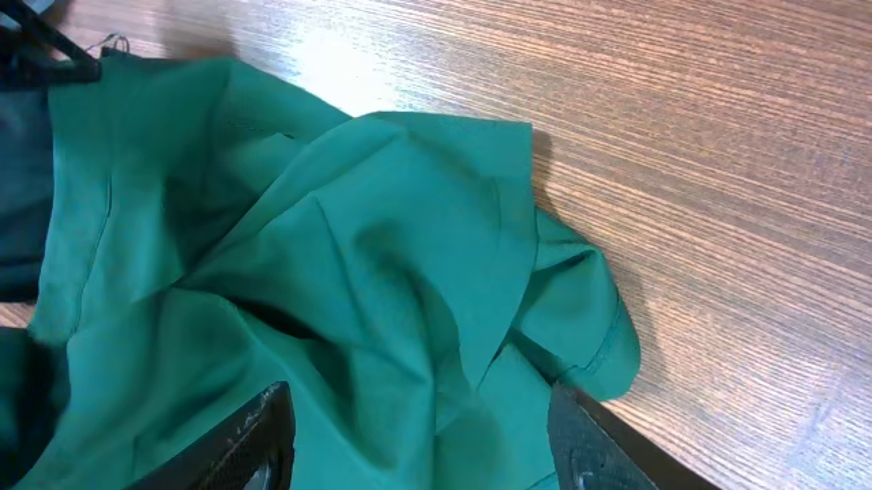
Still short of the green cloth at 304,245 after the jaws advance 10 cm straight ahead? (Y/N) Y
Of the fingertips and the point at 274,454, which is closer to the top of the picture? the fingertips
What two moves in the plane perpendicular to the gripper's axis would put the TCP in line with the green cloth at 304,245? 8.3 cm to the left, then 4.8 cm down
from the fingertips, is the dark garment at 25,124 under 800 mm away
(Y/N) Y
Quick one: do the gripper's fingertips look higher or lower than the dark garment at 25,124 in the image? lower
